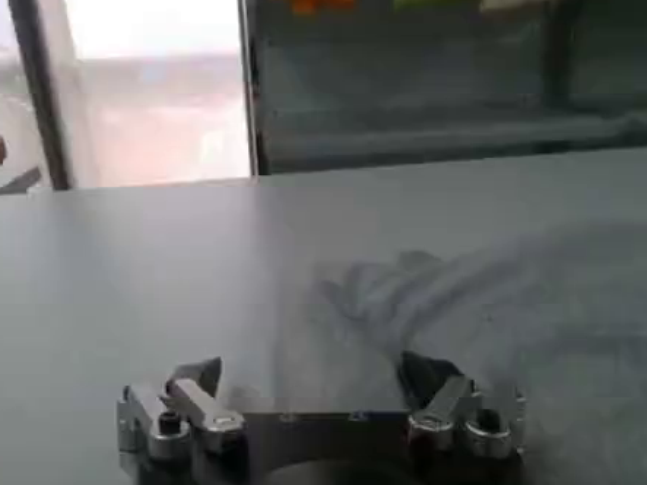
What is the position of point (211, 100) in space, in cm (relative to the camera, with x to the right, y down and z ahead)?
(-38.0, -47.6, 159.8)

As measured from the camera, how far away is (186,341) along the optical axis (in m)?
0.27

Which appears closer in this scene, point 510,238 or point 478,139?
point 510,238

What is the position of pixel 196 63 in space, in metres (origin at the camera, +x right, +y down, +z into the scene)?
(-0.417, -0.583, 1.551)

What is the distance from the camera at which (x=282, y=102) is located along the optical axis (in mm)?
1439

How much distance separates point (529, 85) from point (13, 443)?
1.67m

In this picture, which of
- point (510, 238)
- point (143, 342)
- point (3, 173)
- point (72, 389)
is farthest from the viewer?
point (3, 173)

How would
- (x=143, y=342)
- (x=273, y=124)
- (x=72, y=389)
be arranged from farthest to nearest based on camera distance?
1. (x=273, y=124)
2. (x=143, y=342)
3. (x=72, y=389)

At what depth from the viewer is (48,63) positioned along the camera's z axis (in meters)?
1.51

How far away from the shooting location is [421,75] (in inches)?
58.50

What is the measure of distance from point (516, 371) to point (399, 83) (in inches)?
53.81

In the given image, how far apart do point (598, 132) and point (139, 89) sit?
134.5 cm

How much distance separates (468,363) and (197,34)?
1545 mm

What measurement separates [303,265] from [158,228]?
0.16 meters

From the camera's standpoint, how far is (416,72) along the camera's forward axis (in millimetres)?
1481

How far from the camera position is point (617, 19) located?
1279 mm

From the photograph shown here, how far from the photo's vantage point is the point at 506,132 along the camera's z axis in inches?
46.44

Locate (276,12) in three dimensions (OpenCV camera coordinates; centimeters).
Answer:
(-13.3, -64.1, 134.6)

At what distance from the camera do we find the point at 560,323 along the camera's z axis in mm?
276

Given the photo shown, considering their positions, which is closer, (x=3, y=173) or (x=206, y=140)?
(x=3, y=173)

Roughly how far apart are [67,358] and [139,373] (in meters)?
0.05

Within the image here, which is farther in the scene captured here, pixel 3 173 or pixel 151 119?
pixel 151 119

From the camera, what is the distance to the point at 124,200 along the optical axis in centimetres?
52.7
